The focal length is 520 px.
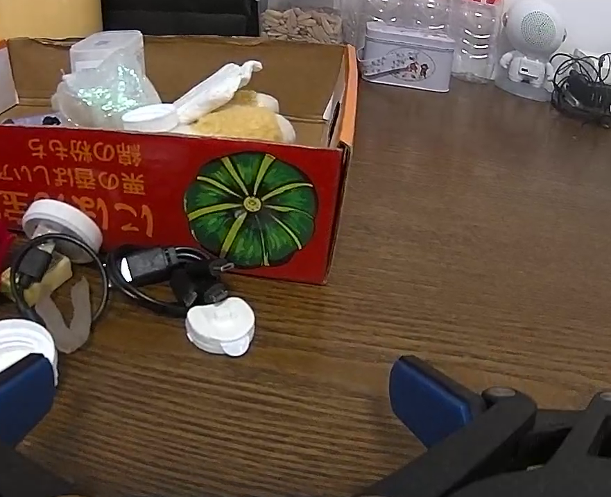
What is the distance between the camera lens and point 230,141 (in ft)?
0.689

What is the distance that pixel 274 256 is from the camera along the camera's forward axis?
24.2 cm

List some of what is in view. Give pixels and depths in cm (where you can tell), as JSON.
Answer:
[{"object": "red cardboard box", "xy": [91, 180], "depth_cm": 22.7}, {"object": "black cable", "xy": [154, 274]}, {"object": "white plug", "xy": [221, 326], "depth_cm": 20.7}]

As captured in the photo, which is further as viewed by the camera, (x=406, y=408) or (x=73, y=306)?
(x=73, y=306)

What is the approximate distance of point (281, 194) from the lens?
0.222 meters

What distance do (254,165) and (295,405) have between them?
99mm

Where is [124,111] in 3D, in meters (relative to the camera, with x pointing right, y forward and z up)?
(-0.099, 0.267, 0.077)

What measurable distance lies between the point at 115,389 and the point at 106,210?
0.094m

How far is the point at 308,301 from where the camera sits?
241mm

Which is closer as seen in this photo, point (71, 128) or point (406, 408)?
point (406, 408)

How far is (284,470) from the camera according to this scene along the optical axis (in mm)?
164

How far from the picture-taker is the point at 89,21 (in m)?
0.529

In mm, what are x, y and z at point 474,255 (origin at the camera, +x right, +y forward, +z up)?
(98, 288, -4)

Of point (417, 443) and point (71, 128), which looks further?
point (71, 128)

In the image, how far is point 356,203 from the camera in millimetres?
327

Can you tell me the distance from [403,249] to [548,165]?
0.226 m

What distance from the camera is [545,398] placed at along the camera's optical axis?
200mm

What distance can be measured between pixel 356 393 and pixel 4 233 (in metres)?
0.177
